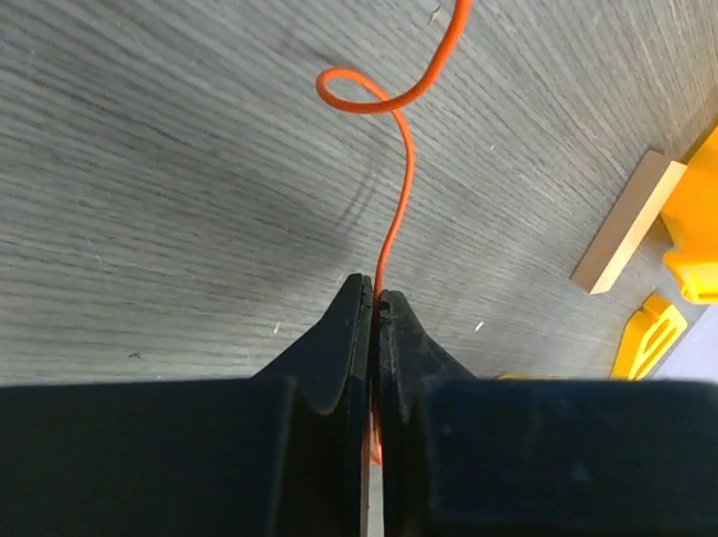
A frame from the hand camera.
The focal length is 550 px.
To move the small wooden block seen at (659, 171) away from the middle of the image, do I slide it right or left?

right

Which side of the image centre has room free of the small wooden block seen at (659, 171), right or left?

left

